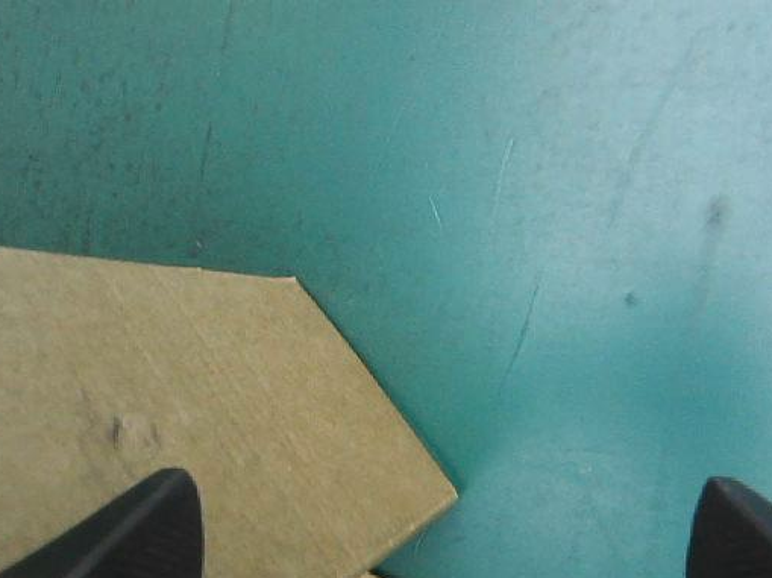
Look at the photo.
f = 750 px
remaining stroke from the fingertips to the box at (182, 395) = 6.1 centimeters.
